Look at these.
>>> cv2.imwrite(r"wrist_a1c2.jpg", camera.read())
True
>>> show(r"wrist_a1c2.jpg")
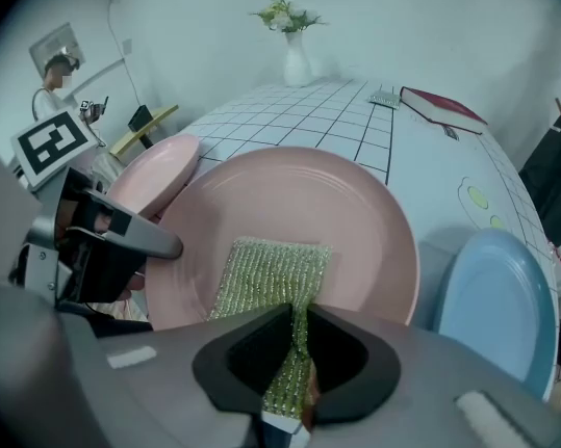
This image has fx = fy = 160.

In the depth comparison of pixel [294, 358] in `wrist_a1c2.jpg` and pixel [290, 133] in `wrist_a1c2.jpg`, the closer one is pixel [294, 358] in `wrist_a1c2.jpg`.
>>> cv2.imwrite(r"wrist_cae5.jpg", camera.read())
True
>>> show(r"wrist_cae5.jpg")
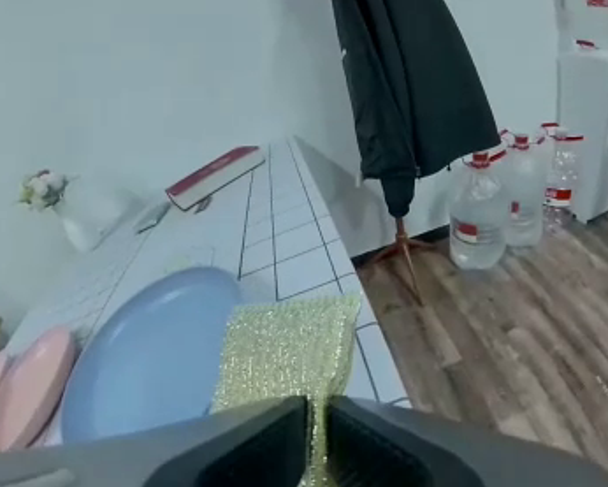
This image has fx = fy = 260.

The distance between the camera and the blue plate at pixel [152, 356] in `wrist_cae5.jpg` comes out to 26.4 cm.
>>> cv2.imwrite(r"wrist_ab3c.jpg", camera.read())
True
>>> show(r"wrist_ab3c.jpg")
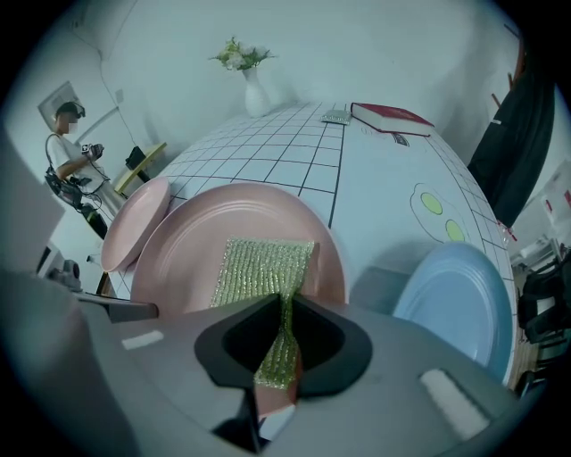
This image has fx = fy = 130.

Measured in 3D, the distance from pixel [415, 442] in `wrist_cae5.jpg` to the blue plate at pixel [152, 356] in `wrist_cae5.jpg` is 30.0 cm.
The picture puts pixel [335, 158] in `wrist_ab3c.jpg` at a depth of 23.2 cm.
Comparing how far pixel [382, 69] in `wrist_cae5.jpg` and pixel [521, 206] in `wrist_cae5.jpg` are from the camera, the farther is pixel [521, 206] in `wrist_cae5.jpg`.
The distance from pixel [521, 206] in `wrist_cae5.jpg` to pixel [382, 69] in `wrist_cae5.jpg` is 88.3 cm.
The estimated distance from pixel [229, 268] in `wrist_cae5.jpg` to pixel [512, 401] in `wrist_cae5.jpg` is 91.6 cm.
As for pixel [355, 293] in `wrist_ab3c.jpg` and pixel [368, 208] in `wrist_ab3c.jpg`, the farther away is pixel [368, 208] in `wrist_ab3c.jpg`.
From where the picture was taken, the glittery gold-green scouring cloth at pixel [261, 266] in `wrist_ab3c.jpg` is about 12.0 cm away.
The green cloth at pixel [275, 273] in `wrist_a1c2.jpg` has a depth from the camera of 11.9 cm.
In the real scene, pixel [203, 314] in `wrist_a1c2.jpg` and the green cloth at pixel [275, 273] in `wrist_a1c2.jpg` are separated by 7.8 cm, point to point.
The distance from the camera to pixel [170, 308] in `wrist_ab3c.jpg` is 11.8 cm.
